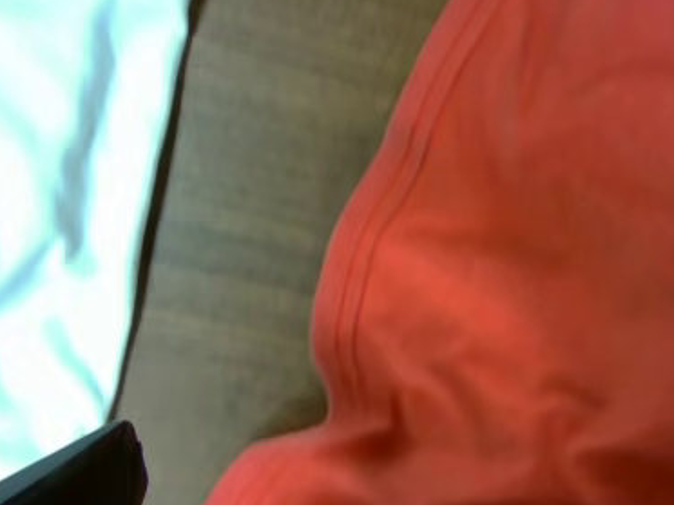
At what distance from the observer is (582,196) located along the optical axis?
0.183 m

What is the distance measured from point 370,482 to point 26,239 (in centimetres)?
12.5

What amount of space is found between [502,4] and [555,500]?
164 mm

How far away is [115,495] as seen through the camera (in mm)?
94

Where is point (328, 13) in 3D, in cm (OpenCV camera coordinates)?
(-0.2, -7.4, 18.2)

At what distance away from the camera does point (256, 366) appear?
19.1cm

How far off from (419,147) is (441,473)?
10.6cm

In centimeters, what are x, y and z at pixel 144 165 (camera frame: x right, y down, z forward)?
(-5.6, -2.6, 18.4)

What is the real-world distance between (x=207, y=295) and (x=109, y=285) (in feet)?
0.091

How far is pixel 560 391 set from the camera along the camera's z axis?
18.8cm

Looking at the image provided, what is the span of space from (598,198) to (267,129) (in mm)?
108

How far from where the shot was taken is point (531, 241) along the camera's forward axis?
0.605ft

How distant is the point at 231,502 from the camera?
195mm

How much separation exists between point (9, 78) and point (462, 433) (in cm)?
17.1

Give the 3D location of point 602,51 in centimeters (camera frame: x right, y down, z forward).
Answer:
(8.6, -6.6, 18.0)

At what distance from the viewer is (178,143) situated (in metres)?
0.187

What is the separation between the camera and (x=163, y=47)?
18.1 cm

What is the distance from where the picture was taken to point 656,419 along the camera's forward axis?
7.34 inches
